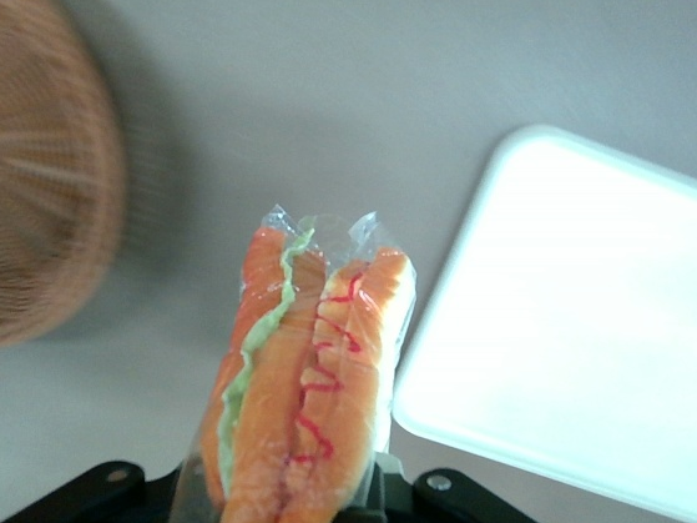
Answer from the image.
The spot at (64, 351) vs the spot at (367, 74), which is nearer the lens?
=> spot at (367, 74)
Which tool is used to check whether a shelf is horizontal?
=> A spirit level
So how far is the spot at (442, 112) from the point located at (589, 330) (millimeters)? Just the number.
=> 203
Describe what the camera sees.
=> A hot-dog-style bun with a green leafy strip and a red squiggle sits in clear plastic between the black gripper fingers. A woven brown basket is on the left and a bright white tray is on the right, both on a plain grey surface.
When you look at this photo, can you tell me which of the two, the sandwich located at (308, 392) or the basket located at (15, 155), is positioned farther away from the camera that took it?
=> basket
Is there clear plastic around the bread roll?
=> Yes, the roll is wrapped in clear plastic.
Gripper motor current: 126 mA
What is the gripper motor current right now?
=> 126 mA
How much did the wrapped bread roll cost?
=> I can't tell its price from the photo.
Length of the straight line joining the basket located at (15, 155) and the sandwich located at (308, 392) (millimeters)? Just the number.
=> 359
